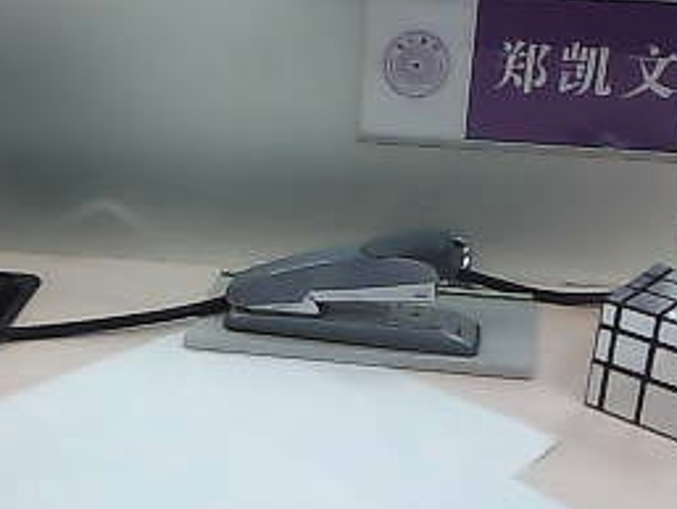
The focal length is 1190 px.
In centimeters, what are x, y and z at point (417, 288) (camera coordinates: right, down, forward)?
(4.1, 1.8, 61.9)

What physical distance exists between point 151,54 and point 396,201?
0.161 meters

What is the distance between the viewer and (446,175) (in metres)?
0.687

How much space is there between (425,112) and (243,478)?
253 millimetres

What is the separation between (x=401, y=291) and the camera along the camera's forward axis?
621 mm

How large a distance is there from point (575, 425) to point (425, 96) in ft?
0.681

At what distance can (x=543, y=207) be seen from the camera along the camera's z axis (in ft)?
2.261

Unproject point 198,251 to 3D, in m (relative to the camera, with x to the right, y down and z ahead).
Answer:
(-0.085, -0.002, 0.728)

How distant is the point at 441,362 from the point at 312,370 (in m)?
0.066

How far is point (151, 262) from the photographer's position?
0.726 m

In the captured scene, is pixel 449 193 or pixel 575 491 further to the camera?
pixel 449 193

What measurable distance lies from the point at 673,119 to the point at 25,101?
0.365 metres

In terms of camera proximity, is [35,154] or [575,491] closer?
[575,491]

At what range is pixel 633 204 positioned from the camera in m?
0.685

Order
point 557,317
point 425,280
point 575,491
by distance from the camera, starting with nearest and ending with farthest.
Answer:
point 575,491 < point 425,280 < point 557,317

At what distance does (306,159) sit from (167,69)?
93mm

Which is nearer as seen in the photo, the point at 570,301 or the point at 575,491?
the point at 575,491

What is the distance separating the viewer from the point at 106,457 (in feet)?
1.714

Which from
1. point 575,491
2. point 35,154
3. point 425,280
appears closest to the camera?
point 575,491

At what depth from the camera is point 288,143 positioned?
0.691 m

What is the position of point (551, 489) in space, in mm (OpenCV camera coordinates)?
(92, 101, 514)

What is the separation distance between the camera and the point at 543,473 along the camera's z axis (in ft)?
1.721

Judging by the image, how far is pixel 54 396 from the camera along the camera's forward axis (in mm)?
570
